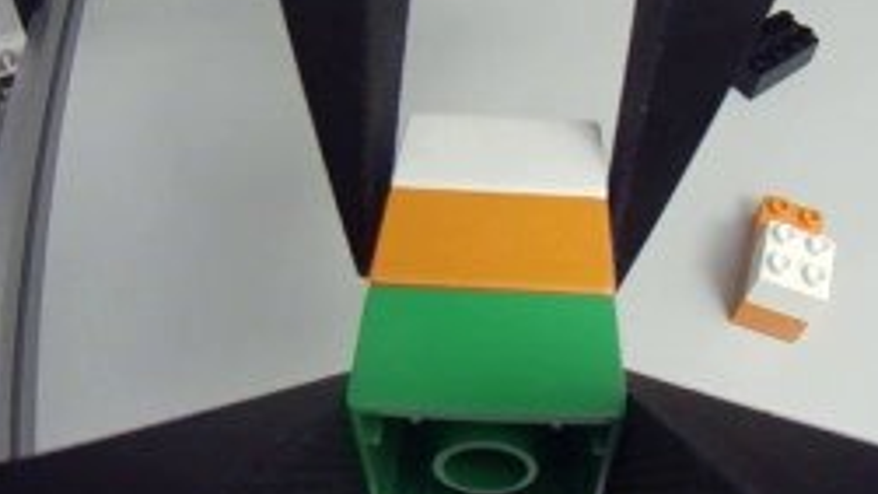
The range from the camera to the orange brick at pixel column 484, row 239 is 11 cm.
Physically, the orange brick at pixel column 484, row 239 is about 3 cm in length.
